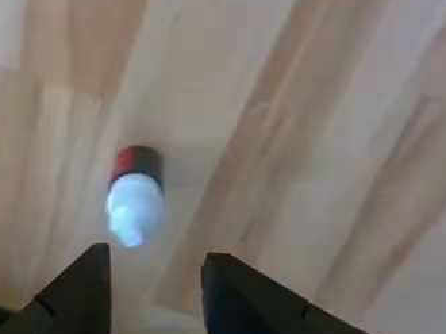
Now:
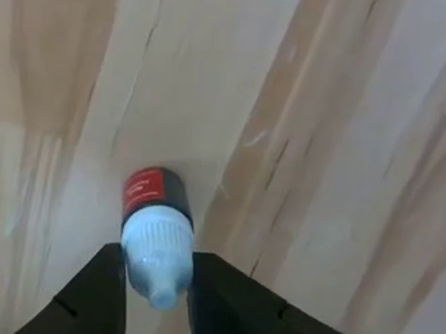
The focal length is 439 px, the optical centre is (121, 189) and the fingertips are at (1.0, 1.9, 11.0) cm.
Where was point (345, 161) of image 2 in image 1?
[333, 133]
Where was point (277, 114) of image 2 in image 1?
[275, 91]
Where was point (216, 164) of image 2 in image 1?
[225, 127]
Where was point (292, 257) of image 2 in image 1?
[287, 211]
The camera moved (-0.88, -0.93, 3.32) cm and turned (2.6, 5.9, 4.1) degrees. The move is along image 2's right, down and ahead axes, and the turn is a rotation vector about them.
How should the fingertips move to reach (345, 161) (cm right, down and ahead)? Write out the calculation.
Match in image 1: (333, 133)
Lens distortion: small
Corrected for the turn = (333, 133) rotated by (-2.6, -5.9, -4.1) degrees = (275, 142)
Disparity in x = 275 − 345 = -70 px
Pixels from centre = 275 − 121 = 154 px
Depth = (focal length × move right − pixels from centre × move ahead) / disparity = (439 × (-0.88) − 154 × 3.32) / (-70) = (-386.32 − 511.28) / (-70) = -897.6 / (-70) = 12.8 cm
Right of the camera = (x − centre x) × depth / focal length = (345 − 121) × 12.8 / 439 = 6.5 cm
Down from the camera = (y − centre y) × depth / focal length = (161 − 189) × 12.8 / 439 = -0.8 cm
Offset = (right, down, depth) − fingertips = (6.5, -0.8, 12.8) − (1.0, 1.9, 11.0) = (5.5, -2.7, 1.8) cm
Between the fingers? no
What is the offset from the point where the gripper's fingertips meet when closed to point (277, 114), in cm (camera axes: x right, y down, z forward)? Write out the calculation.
Match in image 1: (275, 91)
Lens distortion: small
Corrected for the turn = (275, 91) rotated by (-2.6, -5.9, -4.1) degrees = (218, 106)
Disparity in x = 218 − 277 = -59 px
Pixels from centre = 218 − 121 = 97 px
Depth = (focal length × move right − pixels from centre × move ahead) / disparity = (439 × (-0.88) − 97 × 3.32) / (-59) = (-386.32 − 322.04) / (-59) = -708.36 / (-59) = 12.0 cm
Right of the camera = (x − centre x) × depth / focal length = (277 − 121) × 12.0 / 439 = 4.3 cm
Down from the camera = (y − centre y) × depth / focal length = (114 − 189) × 12.0 / 439 = -2.1 cm
Offset = (right, down, depth) − fingertips = (4.3, -2.1, 12.0) − (1.0, 1.9, 11.0) = (3.3, -4.0, 1.0) cm
Between the fingers? no
